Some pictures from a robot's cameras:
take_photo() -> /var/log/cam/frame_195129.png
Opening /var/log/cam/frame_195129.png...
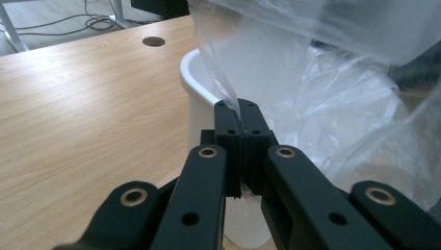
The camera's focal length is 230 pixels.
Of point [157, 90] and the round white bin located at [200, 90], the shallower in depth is the round white bin located at [200, 90].
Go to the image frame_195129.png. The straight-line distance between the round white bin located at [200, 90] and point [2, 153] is 27.5 cm.
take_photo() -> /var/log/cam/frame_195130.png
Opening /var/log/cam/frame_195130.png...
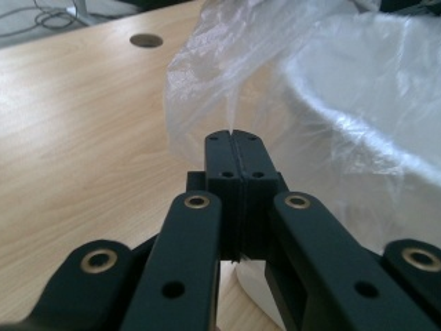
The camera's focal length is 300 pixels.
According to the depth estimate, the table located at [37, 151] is 26.5 cm from the camera.
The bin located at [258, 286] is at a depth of 19.1 cm.
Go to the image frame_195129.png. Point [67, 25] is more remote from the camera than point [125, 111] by 144.8 cm.
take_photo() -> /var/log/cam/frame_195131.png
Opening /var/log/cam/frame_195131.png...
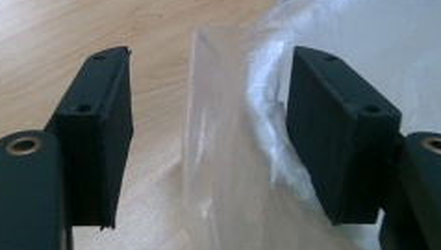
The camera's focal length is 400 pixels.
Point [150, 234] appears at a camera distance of 23.7 cm.
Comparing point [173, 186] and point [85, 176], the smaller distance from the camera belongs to point [85, 176].
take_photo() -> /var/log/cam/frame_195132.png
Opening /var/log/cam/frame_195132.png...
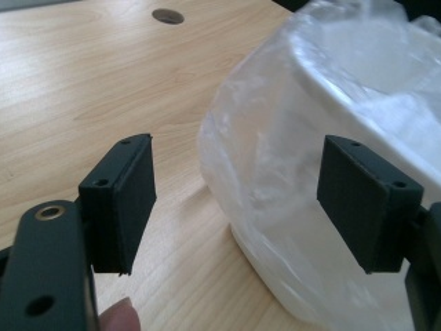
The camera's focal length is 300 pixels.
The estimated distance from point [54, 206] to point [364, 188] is 8.2 cm.
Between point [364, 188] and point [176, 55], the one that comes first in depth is point [364, 188].
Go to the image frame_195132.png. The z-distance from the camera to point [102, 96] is 31.0 cm.
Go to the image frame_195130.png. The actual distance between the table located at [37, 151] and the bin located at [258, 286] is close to 22.2 cm.
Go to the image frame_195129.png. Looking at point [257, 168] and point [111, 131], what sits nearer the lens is point [257, 168].
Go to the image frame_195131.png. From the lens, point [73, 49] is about 30.8 cm away.
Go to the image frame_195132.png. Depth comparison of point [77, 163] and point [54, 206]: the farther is point [77, 163].
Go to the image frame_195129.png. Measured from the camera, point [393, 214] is 5.2 cm away.
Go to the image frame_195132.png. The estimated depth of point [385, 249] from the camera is 7.5 cm.
